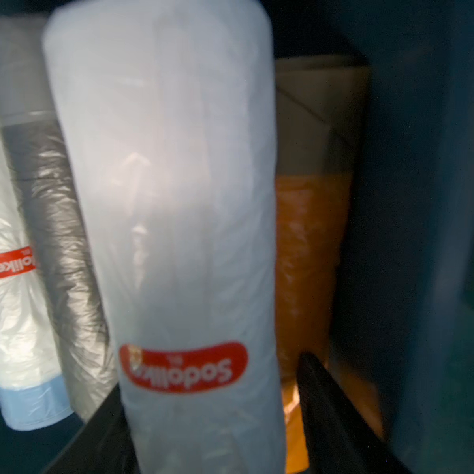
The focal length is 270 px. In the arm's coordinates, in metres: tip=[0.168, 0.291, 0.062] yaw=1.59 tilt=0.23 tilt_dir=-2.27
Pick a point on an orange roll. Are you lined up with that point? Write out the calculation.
Orange roll: at (308, 246)
Where the gripper would land: (231, 354)
Gap right in the picture ≈ 0.023 m
Gap up in the picture ≈ 0.048 m
Picture right, in the arm's axes = (cos(yaw), sin(yaw)) = (cos(1.59), sin(1.59)) = (-0.019, 1.000)
Picture up, in the arm's axes = (-sin(yaw), cos(yaw)) = (-1.000, -0.019)
Move = gap right × picture right + gap up × picture up = 0.023 × (-0.019, 1.000) + 0.048 × (-1.000, -0.019) = (-0.048, 0.022) m
Target = tip + move = (0.168, 0.291) + (-0.048, 0.022) = (0.120, 0.313) m
Length of the move = √((-0.048)² + 0.022²) = 0.053 m
Lined up (within 0.02 m)? 0.053 ≥ 0.02, so no
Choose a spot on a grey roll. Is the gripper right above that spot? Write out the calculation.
Grey roll: at (49, 196)
Where the gripper would land: (231, 354)
Gap right in the picture ≈ -0.070 m
Gap up in the picture ≈ 0.056 m
Picture right, in the arm's axes = (cos(yaw), sin(yaw)) = (cos(1.59), sin(1.59)) = (-0.019, 1.000)
Picture up, in the arm's axes = (-sin(yaw), cos(yaw)) = (-1.000, -0.019)
Move = gap right × picture right + gap up × picture up = -0.070 × (-0.019, 1.000) + 0.056 × (-1.000, -0.019) = (-0.055, -0.071) m
Target = tip + move = (0.168, 0.291) + (-0.055, -0.071) = (0.113, 0.220) m
Length of the move = √((-0.055)² + (-0.071)²) = 0.090 m
Lined up (within 0.02 m)? 0.090 ≥ 0.02, so no
